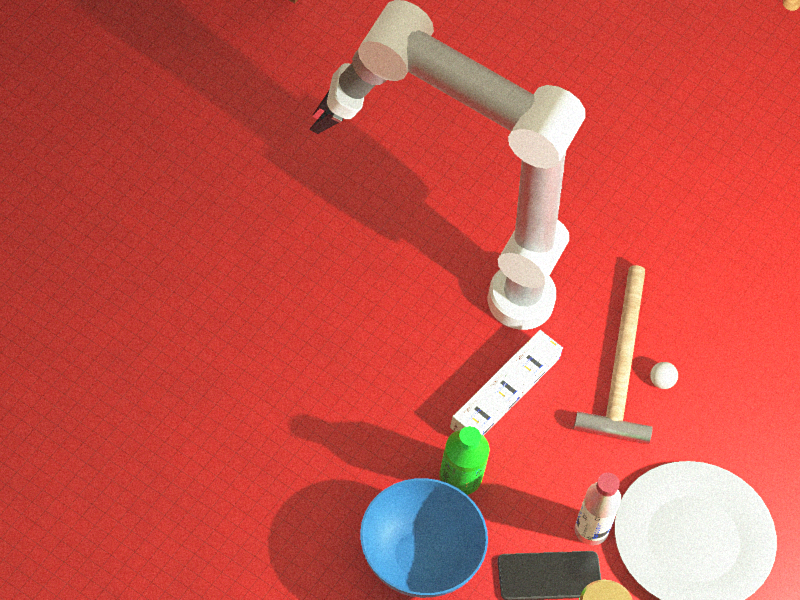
How wide do my fingers need to spread to hold the box, in m?
0.05
Report the depth value at the bottle seen at x=598, y=510. (in m)
3.18
Could you estimate how far the box is from the camera, in m?
3.35
